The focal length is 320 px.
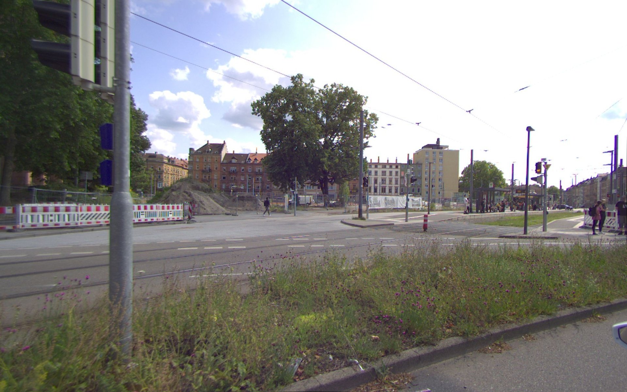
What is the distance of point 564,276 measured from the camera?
188 inches

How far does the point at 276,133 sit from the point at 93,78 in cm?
5429

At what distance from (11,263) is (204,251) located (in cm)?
373

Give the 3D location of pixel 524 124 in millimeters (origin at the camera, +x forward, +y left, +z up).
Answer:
(14342, -9303, 3160)

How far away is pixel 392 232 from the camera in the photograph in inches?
547

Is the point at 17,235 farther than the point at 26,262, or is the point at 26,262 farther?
the point at 17,235

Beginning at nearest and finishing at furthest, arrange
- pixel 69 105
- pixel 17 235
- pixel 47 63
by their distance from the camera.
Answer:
pixel 47 63
pixel 17 235
pixel 69 105

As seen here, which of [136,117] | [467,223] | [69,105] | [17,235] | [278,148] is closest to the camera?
[17,235]

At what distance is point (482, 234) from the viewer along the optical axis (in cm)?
1379

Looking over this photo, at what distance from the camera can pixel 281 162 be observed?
175ft

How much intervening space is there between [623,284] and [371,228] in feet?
34.1

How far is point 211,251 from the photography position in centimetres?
837

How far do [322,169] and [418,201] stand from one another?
17467 millimetres

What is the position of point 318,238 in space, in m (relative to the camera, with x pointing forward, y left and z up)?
(11.22, -0.10, -1.35)

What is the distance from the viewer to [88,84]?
2.41 metres

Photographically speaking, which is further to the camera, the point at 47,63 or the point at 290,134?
the point at 290,134

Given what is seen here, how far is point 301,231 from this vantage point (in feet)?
43.9

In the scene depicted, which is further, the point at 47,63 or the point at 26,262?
the point at 26,262

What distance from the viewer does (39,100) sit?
2307cm

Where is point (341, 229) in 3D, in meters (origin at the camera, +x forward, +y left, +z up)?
(14.53, -1.17, -1.35)

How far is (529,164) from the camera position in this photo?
54.5 feet

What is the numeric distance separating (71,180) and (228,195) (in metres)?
17.9

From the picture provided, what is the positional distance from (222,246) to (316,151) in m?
43.5
